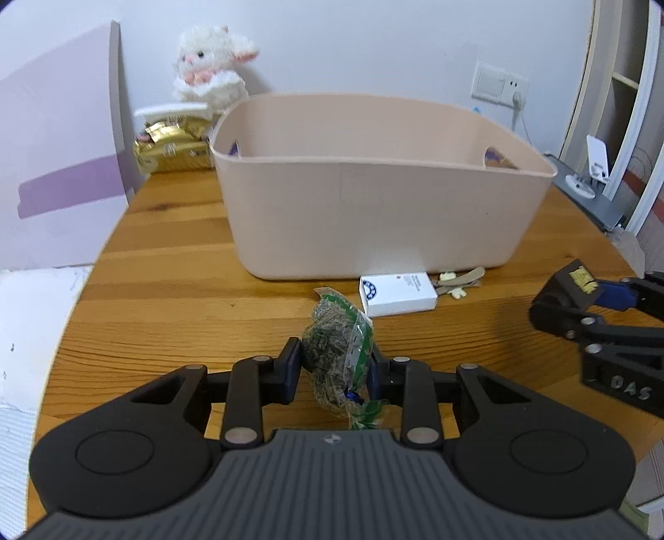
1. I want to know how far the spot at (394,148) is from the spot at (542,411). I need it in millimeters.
377 mm
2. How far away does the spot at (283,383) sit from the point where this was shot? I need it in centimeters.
10 cm
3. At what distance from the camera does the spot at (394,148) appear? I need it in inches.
15 in
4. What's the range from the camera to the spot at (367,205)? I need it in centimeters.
20 cm
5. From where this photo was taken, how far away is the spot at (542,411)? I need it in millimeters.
59 mm
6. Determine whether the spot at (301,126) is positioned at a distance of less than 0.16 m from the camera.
no
